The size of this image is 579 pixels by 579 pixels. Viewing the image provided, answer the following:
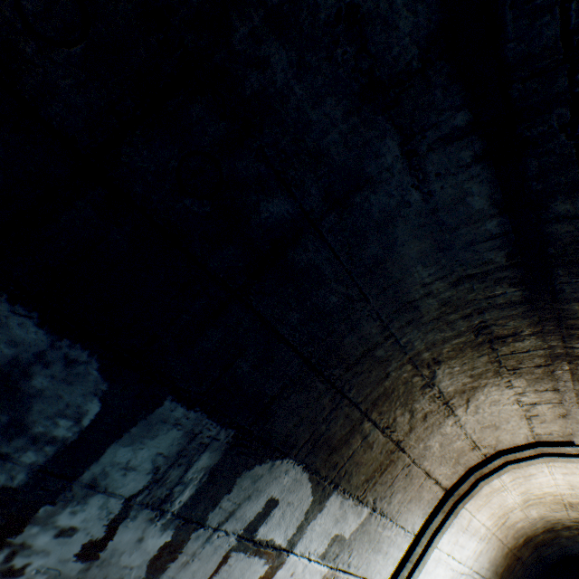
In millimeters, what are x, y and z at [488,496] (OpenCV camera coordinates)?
(1484, 1538, 2154)

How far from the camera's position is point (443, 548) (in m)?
2.07

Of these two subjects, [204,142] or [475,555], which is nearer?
[204,142]

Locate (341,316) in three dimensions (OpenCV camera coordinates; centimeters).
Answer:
(19, 10, 108)

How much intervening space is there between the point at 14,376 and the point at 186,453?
1.72 feet

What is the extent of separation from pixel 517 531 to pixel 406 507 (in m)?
1.98

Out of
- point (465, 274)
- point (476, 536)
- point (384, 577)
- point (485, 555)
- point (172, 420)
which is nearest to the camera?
point (172, 420)

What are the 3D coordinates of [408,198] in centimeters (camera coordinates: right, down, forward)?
(35, -27, 86)

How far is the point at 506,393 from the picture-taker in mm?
1470

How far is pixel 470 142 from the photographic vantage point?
74 centimetres

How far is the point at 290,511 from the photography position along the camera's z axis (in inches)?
48.5

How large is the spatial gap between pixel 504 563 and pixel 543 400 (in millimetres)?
2629

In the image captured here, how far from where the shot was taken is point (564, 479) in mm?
2092

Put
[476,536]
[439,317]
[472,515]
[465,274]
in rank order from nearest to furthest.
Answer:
[465,274]
[439,317]
[472,515]
[476,536]

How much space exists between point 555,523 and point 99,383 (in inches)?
163

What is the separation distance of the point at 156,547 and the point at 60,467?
46cm

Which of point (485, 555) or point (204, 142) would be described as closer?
point (204, 142)

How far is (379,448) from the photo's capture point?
4.71ft

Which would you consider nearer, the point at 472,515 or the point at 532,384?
the point at 532,384

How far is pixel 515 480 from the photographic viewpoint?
2.13 m

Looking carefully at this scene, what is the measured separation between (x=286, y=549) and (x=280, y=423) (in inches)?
25.3

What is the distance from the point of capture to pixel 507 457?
1827 millimetres

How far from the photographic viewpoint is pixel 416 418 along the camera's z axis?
148 centimetres
